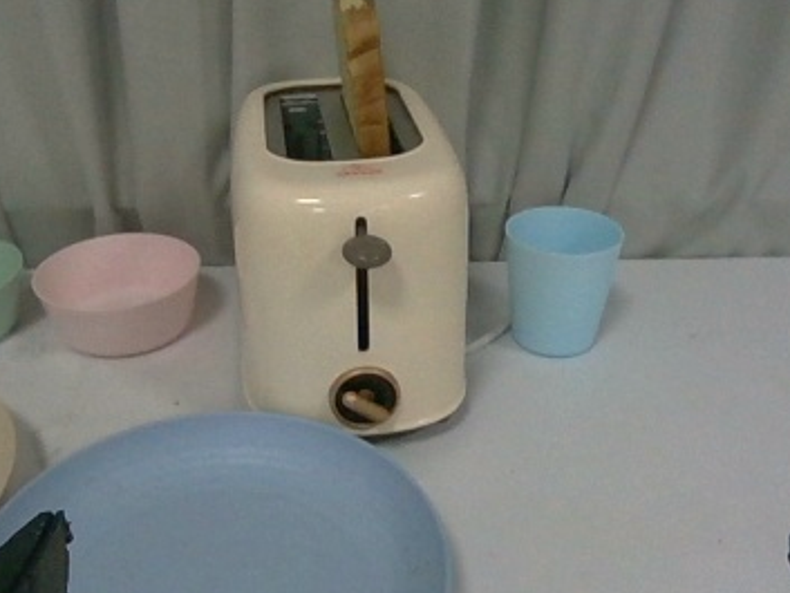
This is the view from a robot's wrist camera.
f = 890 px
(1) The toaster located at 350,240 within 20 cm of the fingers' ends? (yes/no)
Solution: no
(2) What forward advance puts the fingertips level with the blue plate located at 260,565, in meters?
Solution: roughly 0.243 m
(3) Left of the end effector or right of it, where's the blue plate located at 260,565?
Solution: left
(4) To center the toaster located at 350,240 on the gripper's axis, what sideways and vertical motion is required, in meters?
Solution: 0.004 m right, then 0.120 m down
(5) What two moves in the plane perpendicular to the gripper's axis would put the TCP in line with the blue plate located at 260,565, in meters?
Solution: 0.040 m left, then 0.255 m down
